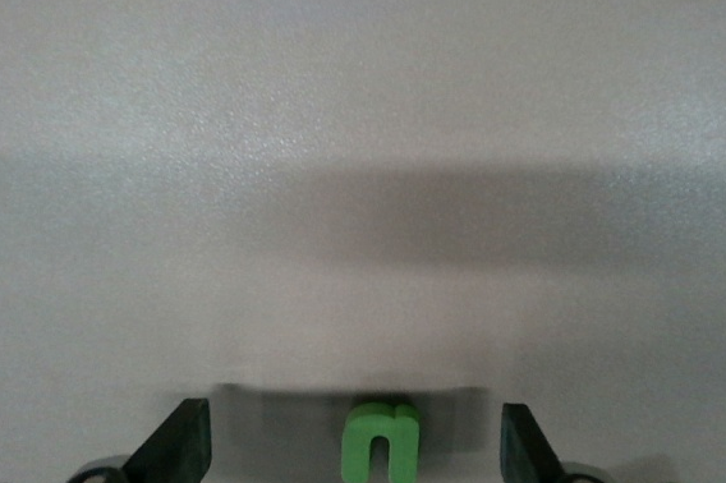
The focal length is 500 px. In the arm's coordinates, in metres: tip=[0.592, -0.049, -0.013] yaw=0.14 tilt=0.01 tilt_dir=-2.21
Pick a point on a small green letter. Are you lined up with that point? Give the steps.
Small green letter: pixel (396, 424)
Where the gripper would land: (356, 426)
Offset right in the picture ≈ 0.014 m
Offset up in the picture ≈ 0.007 m
Picture right, in the arm's axes = (cos(yaw), sin(yaw)) = (cos(0.14), sin(0.14)) = (0.990, 0.140)
Picture up, in the arm's axes = (-sin(yaw), cos(yaw)) = (-0.140, 0.990)
Move = offset right * picture right + offset up * picture up = 0.014 * (0.990, 0.140) + 0.007 * (-0.140, 0.990) = (0.013, 0.009) m
Goal = tip + move = (0.592, -0.049) + (0.013, 0.009) = (0.605, -0.040) m
Length of the move = sqrt(0.013^2 + 0.009^2) = 0.016 m
Lined up (within 0.02 m)? 0.016 < 0.02, so yes
